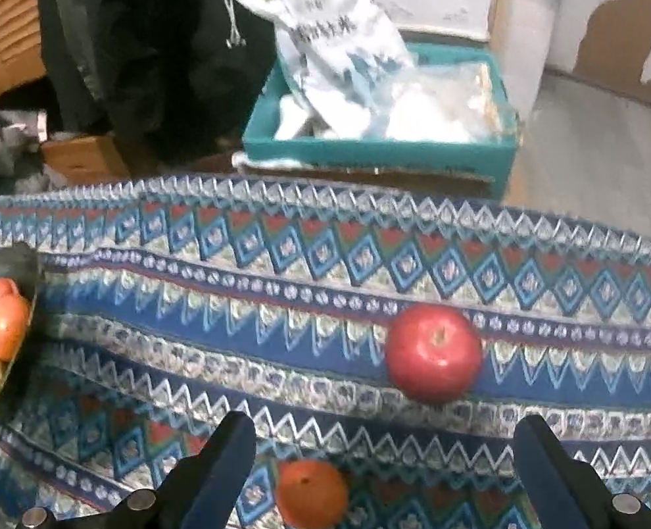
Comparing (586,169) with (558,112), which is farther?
(558,112)

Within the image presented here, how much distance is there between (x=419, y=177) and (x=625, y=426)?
1.236ft

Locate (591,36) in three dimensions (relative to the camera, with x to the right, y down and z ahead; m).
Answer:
(0.925, -0.893, 1.090)

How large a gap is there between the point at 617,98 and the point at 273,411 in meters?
1.642

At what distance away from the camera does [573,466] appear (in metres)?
0.071

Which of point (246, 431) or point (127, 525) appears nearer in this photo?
point (127, 525)

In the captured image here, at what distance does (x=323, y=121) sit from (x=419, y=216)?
0.906ft

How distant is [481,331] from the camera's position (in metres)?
0.303

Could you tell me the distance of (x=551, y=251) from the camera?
1.048ft

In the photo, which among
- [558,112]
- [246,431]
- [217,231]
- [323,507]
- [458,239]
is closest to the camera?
[246,431]

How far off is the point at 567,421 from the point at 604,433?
0.107 ft

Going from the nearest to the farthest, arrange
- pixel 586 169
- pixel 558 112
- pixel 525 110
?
1. pixel 586 169
2. pixel 525 110
3. pixel 558 112

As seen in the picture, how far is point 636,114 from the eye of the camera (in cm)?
111.4

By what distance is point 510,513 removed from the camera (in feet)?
0.703

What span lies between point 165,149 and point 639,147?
1.398m

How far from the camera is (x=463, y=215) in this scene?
34.3cm

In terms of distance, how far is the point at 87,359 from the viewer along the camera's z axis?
30.3 centimetres

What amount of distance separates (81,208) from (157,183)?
12.6 cm

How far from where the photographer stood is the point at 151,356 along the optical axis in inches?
12.36

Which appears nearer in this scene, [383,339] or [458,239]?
[383,339]

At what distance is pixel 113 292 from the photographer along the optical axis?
344mm

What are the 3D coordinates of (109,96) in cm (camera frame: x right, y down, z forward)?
(-36.2, -28.3, 56.2)

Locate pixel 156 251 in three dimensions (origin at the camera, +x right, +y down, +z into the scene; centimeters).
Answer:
(-16.4, -1.6, 37.1)
